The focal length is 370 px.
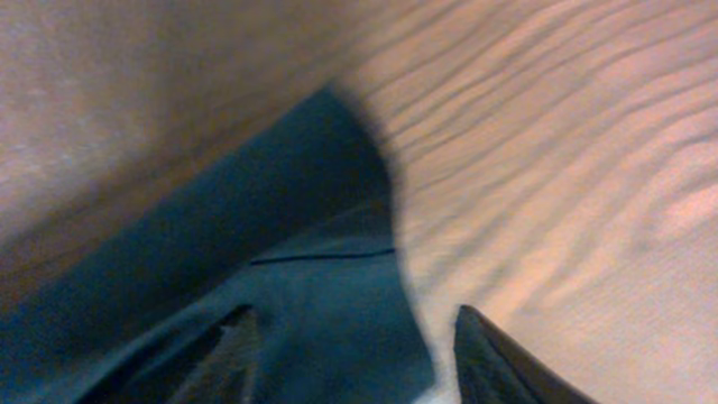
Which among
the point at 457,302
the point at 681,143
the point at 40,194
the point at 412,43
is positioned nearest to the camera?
the point at 40,194

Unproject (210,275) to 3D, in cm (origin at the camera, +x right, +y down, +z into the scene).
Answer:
(-4.7, 2.4, 11.8)

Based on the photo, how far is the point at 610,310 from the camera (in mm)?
176

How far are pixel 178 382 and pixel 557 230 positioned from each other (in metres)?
0.154

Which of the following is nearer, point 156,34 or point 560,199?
point 156,34

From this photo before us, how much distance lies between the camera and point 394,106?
12.9 centimetres

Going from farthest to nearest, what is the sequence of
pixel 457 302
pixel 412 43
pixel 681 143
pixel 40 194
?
pixel 681 143 > pixel 457 302 > pixel 412 43 > pixel 40 194

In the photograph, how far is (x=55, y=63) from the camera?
10.0cm

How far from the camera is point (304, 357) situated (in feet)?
0.436

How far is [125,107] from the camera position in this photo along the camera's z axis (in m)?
0.106

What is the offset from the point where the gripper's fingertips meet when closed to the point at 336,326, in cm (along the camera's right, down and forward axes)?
(-0.7, 1.2, 4.0)

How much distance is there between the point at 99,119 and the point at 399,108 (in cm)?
9.4

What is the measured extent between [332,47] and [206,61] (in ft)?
0.130

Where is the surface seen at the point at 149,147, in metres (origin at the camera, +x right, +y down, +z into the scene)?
(-0.062, -0.016, 0.110)

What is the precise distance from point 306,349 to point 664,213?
18.0 cm

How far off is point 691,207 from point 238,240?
0.706ft

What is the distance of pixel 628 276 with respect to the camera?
176 mm

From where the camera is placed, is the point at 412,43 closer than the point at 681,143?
Yes

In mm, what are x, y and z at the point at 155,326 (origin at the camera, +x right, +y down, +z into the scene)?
(-64, 40, 115)

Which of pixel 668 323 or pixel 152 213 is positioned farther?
pixel 668 323

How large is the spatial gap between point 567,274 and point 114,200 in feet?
0.594

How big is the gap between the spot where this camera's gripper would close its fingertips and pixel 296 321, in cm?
4.2

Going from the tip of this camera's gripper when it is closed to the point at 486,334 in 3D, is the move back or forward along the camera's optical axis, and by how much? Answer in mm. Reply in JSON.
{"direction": "back", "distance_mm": 18}

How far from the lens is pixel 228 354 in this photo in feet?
0.249

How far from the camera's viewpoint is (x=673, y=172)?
173 mm

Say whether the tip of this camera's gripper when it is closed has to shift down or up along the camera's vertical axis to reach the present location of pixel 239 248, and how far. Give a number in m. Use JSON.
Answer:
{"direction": "up", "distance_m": 0.019}

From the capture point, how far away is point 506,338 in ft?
0.251
